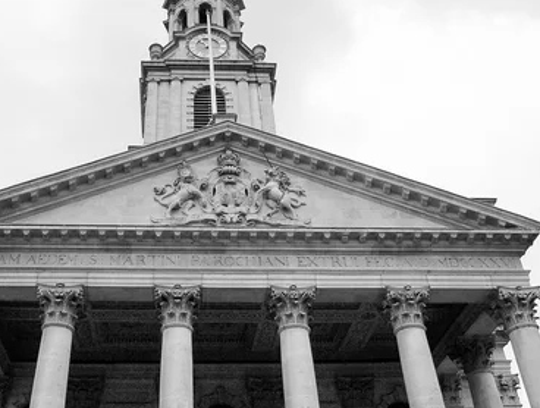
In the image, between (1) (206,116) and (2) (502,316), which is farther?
(1) (206,116)

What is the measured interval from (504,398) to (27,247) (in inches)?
759

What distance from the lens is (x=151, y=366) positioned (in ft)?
84.9

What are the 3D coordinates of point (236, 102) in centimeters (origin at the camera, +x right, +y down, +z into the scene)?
(-195, -599, 4031)

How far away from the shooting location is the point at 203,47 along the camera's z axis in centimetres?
4326

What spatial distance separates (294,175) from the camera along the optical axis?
23690 millimetres

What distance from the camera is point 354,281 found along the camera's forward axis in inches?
843

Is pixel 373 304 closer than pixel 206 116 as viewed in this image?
Yes

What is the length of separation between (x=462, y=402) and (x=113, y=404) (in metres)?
13.4

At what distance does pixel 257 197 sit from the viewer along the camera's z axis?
22.6 metres

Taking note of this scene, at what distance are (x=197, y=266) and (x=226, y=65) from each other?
2323 centimetres

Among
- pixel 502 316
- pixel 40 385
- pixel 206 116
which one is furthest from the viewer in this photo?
pixel 206 116

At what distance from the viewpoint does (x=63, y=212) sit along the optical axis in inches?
856

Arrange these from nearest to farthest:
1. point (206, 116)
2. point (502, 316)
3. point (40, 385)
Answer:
point (40, 385) < point (502, 316) < point (206, 116)

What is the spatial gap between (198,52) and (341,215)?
23.4 meters

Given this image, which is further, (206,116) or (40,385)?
(206,116)

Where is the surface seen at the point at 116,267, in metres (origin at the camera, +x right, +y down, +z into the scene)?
(-4.67, 1.94, 20.71)

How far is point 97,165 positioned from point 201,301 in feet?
18.6

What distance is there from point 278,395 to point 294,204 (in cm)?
779

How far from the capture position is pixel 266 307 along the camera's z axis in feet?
70.0

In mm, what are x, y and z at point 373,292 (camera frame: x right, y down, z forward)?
(3211, 2764, 21604)

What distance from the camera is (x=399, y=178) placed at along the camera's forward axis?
23157 millimetres

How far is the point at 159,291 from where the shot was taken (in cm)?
2028
